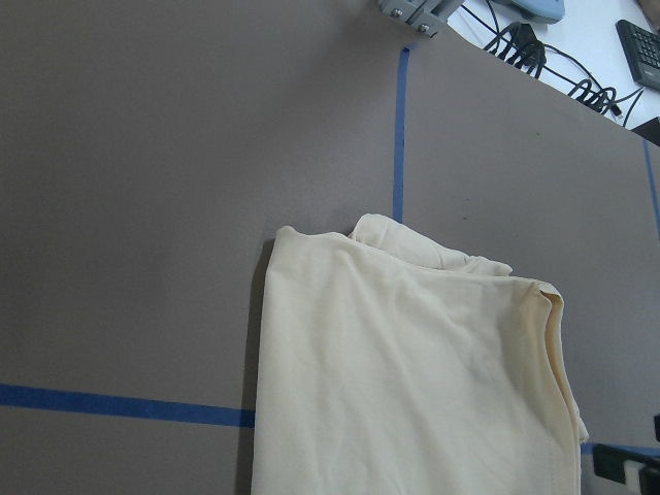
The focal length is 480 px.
[request] How far away from the viewer does the spot at pixel column 602, row 450 sit?
Options: 16 inches | 38 inches | 25 inches
[reply] 16 inches
[request] How far is the spot at pixel column 113, row 271 from me, looking through this camera?
Options: 3 inches | 11 inches | 5 inches | 1 inch
[reply] 11 inches
[request] What's the camera depth reading for the spot at pixel column 220, row 472?
Options: 19 inches | 60 inches | 11 inches | 34 inches
[reply] 11 inches
[request] Check if the spot at pixel column 189, row 357 is closer to camera than the spot at pixel column 437, row 425.
Options: Yes | No
[reply] Yes
[request] Depth estimate for the spot at pixel column 62, row 68, please.
Options: 12 inches | 8 inches | 18 inches
[reply] 12 inches
[request] From where this photo was taken, how far away is the spot at pixel column 411, row 408?
Options: 13 inches | 7 inches
[reply] 13 inches
[request] what is distance between the spot at pixel column 189, row 357 and the spot at pixel column 62, row 68
Options: 2 inches | 4 inches | 8 inches
[reply] 8 inches
[request] What's the 3D distance the spot at pixel column 220, row 472 to the spot at pixel column 113, row 271?
Options: 22 inches | 5 inches | 11 inches | 46 inches
[reply] 5 inches
